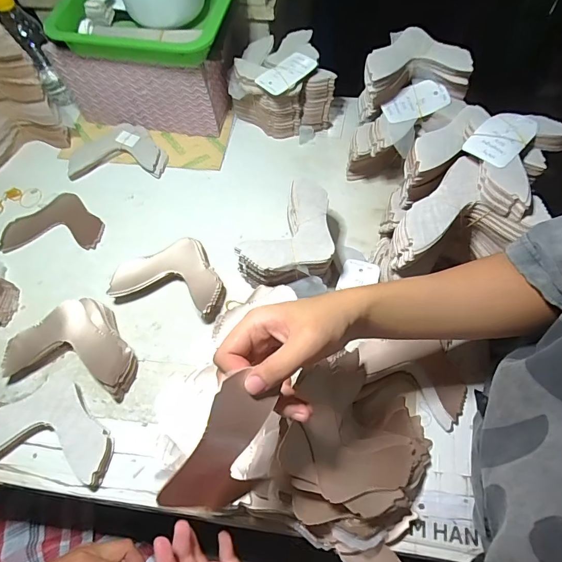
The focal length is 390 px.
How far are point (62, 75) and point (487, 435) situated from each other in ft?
2.659

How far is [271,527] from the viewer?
1.456 feet

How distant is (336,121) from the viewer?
2.410 ft

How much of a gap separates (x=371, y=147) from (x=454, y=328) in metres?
0.321

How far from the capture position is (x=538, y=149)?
0.453 m

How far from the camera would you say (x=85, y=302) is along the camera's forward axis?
544 millimetres

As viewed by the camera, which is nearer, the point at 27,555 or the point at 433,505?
the point at 433,505

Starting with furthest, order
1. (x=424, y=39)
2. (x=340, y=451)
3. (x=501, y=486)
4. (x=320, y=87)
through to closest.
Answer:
(x=320, y=87) → (x=424, y=39) → (x=340, y=451) → (x=501, y=486)

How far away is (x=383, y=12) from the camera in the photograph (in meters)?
0.850

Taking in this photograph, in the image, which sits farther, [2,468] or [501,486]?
[2,468]

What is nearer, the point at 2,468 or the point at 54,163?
the point at 2,468

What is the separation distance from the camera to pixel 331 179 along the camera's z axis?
682mm

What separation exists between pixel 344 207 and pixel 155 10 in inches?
15.58

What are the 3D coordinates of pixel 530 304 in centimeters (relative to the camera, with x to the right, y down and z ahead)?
(23.2, 2.2, 35.8)

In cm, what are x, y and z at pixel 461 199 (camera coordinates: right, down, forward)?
(19.9, -8.9, 42.8)

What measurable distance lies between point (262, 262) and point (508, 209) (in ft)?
0.926

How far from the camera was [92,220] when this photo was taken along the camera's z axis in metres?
0.649

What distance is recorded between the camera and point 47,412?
48.7 cm

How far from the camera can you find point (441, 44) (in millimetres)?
552

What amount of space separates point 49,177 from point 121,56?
245 millimetres

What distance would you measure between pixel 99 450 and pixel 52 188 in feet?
1.488

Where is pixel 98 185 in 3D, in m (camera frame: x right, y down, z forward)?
(-0.309, -0.162, 0.685)

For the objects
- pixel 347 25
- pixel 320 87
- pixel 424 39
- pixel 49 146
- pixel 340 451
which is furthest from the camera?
pixel 347 25
